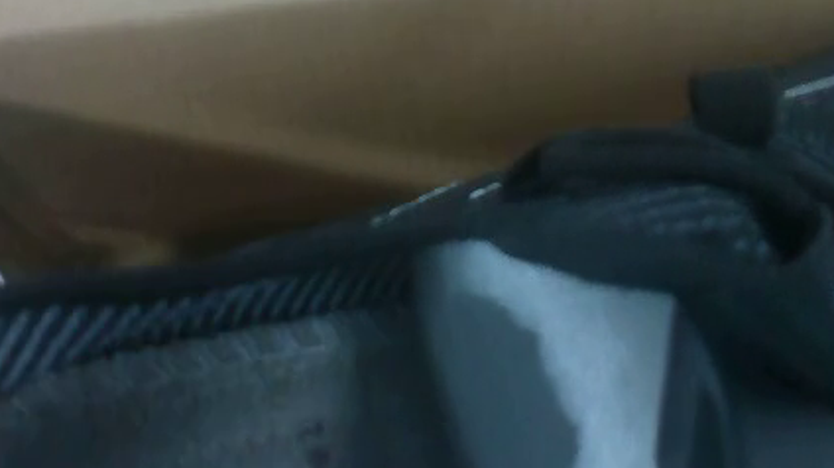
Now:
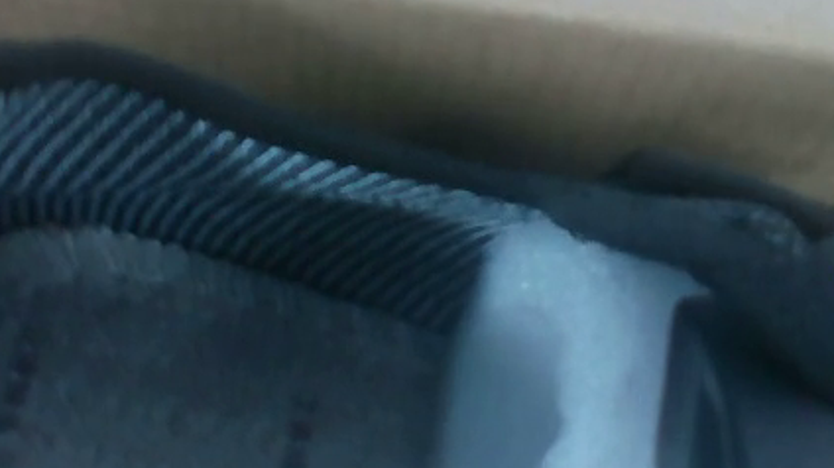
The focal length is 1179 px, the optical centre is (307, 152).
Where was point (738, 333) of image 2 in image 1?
on the gripper
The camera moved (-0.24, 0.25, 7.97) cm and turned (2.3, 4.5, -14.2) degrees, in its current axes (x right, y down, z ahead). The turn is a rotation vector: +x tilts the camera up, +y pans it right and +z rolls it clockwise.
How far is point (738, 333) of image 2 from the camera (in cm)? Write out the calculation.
Match in image 1: it moves with the camera, so can't triangulate
Depth by eye ≈ 10.6 cm
